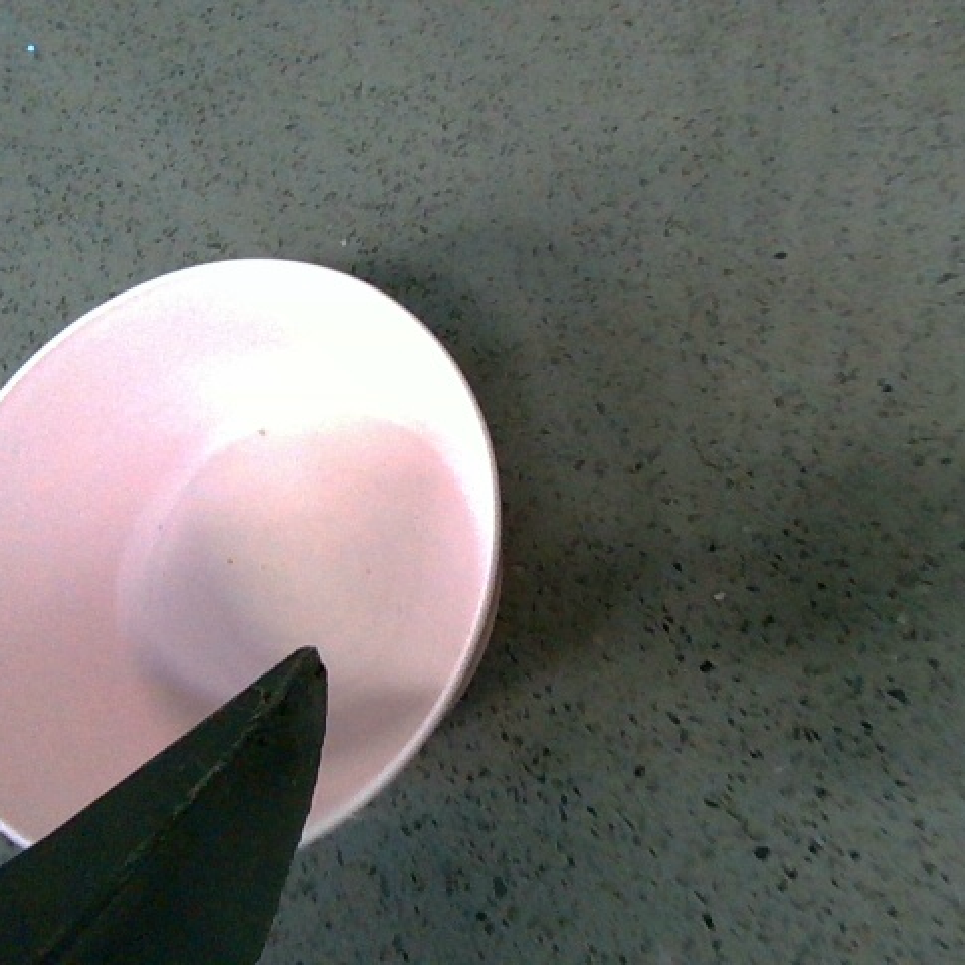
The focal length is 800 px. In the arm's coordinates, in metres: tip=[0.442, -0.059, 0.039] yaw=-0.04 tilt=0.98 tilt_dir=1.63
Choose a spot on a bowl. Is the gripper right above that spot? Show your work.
Bowl: at (236, 471)
Spot straight below the gripper: (679, 751)
Error right in the image ≈ -0.106 m
Error up in the image ≈ 0.066 m
Image right, in the arm's axes = (cos(yaw), sin(yaw)) = (cos(-0.04), sin(-0.04)) = (0.999, -0.040)
Image up, in the arm's axes = (-sin(yaw), cos(yaw)) = (0.040, 0.999)
Move = error right × image right + error up × image up = -0.106 × (0.999, -0.040) + 0.066 × (0.040, 0.999) = (-0.103, 0.070) m
Target = tip + move = (0.442, -0.059) + (-0.103, 0.070) = (0.339, 0.011) m
Distance to move = √((-0.103)² + 0.070²) = 0.125 m
Lined up (within 0.02 m)? 0.125 ≥ 0.02, so no
